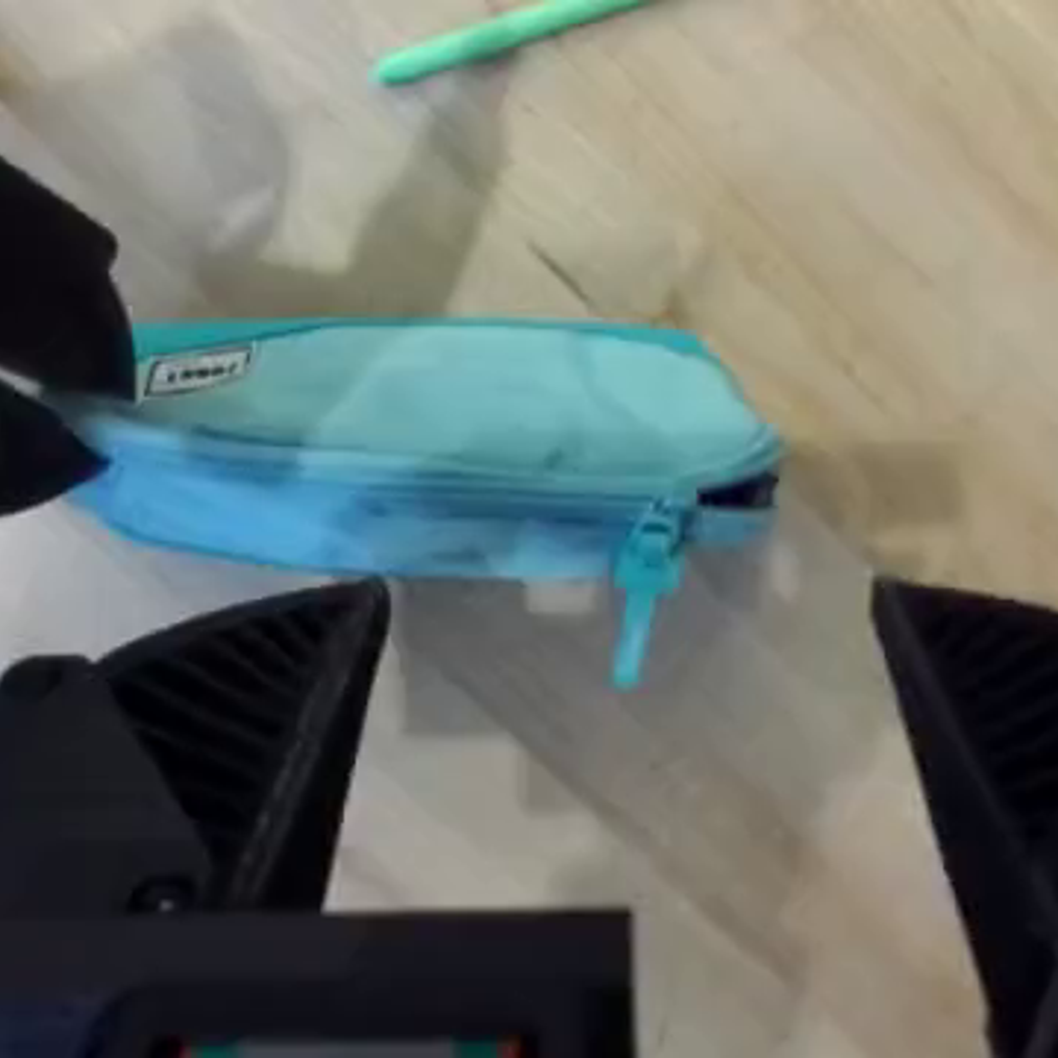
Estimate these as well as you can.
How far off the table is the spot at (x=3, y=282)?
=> 12.2 cm
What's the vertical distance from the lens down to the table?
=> 38.9 cm
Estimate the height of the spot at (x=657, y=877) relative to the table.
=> 0.0 cm
